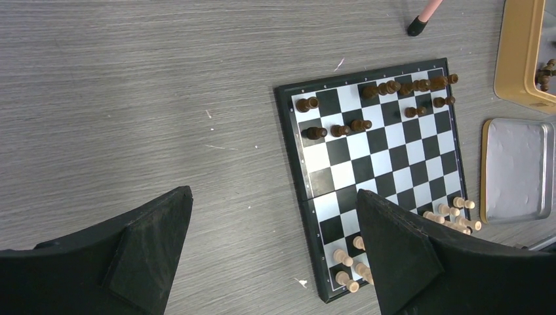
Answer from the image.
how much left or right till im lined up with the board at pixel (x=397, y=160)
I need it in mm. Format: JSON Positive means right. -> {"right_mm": 171}
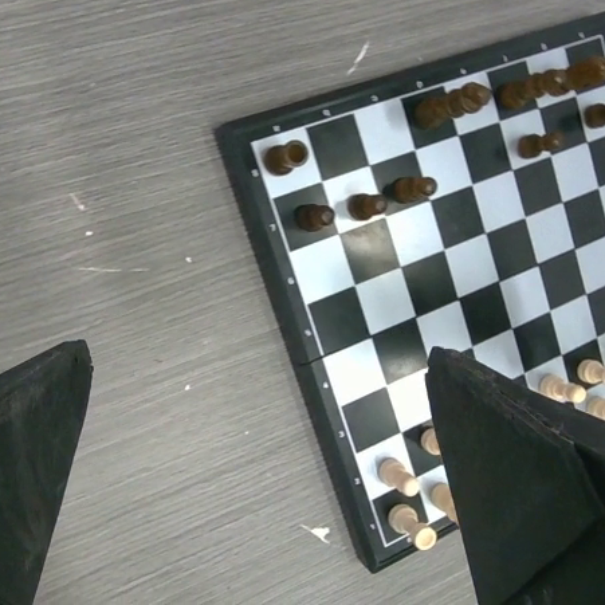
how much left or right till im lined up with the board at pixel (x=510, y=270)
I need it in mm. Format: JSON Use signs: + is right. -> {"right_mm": 160}
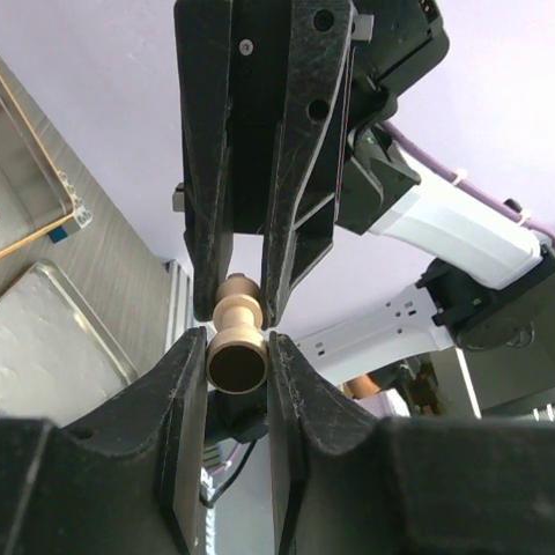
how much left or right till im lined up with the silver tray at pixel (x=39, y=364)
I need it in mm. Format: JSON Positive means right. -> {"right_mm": -177}
